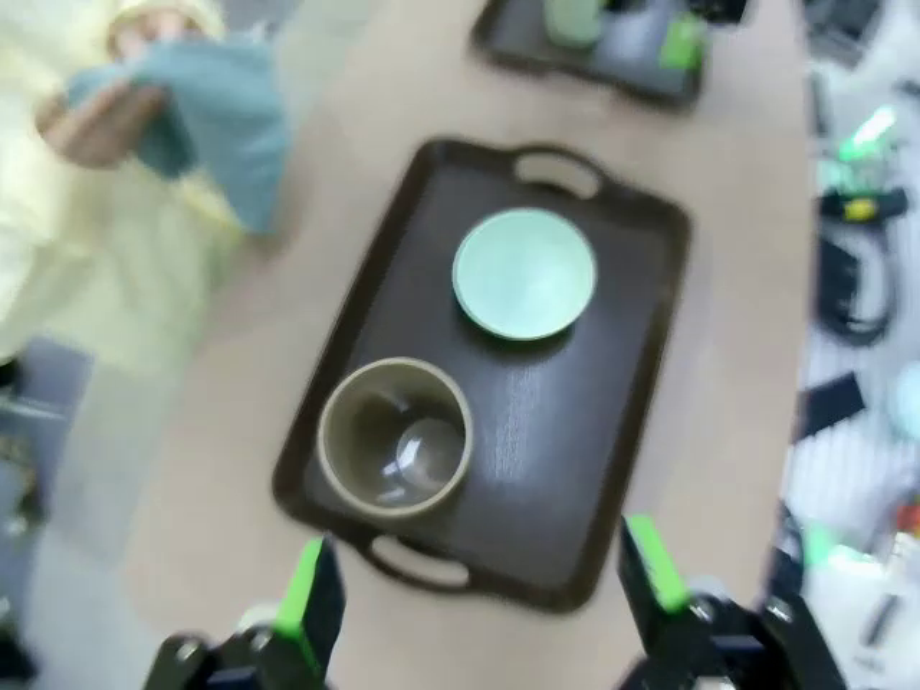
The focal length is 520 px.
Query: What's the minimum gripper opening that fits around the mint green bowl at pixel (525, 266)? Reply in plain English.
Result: A gripper closing on the mint green bowl at pixel (525, 266) needs an opening of about 0.118 meters.
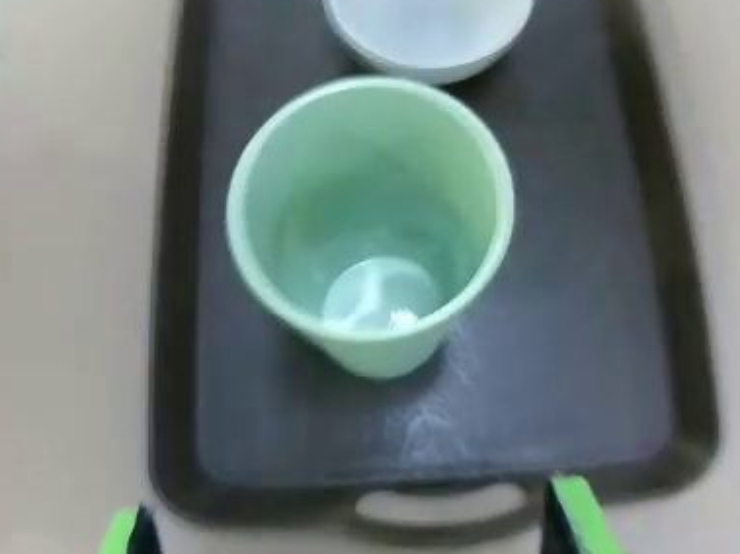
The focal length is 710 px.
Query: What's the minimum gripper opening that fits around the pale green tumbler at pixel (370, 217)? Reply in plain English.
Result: A gripper closing on the pale green tumbler at pixel (370, 217) needs an opening of about 0.088 meters.
